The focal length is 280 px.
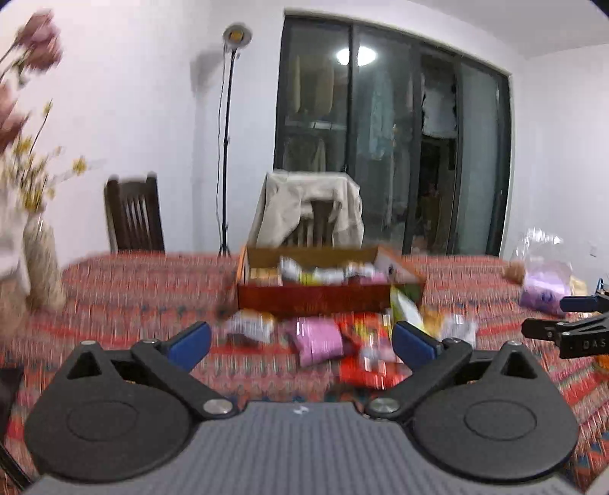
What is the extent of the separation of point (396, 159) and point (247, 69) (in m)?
1.574

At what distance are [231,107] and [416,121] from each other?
149.3 cm

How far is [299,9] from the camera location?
1623 millimetres

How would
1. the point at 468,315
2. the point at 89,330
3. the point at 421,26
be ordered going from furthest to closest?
1. the point at 421,26
2. the point at 468,315
3. the point at 89,330

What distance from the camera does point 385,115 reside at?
2.354 meters

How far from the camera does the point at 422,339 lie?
4.06 inches

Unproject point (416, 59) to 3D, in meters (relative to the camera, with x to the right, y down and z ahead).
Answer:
(1.003, -1.697, 1.920)

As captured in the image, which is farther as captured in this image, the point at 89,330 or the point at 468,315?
the point at 468,315

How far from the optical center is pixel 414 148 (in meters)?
2.139

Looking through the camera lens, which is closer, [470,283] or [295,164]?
[470,283]

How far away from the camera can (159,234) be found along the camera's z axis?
45.88 inches

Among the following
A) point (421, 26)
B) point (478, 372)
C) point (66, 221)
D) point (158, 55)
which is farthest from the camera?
point (421, 26)

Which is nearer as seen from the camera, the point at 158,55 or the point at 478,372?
the point at 478,372

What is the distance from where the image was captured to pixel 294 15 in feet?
5.546

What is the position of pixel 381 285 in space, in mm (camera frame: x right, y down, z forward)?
(132, 52, 459)

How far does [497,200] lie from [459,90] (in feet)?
3.757

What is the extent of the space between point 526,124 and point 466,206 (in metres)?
1.212

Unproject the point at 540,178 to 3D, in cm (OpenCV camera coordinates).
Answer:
(241.4, -76.6, 205.8)

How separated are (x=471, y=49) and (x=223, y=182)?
2.582 metres

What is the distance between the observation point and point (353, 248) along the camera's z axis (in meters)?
0.677

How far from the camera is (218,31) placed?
158.9 cm

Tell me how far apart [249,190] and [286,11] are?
152.5 cm

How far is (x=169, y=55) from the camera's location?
1.117 m
